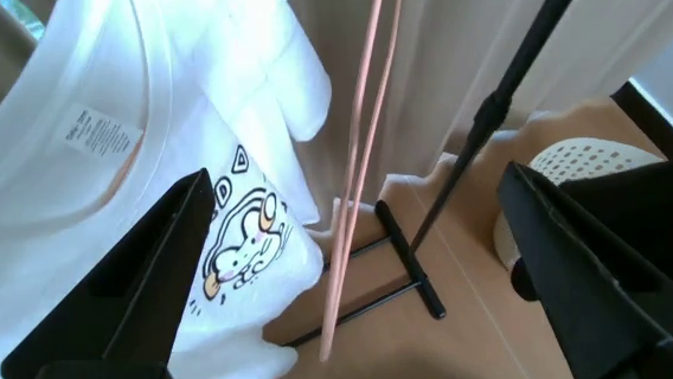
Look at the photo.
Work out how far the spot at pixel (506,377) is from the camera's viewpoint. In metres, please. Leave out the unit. 1.065
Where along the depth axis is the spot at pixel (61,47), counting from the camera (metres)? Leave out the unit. 0.201
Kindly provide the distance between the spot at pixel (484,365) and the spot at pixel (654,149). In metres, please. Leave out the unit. 0.948
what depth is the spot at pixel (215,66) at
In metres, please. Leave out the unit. 0.339
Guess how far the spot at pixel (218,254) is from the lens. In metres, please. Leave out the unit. 0.435
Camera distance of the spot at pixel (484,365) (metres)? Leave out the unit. 1.079
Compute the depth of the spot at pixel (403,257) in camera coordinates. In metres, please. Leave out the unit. 1.189
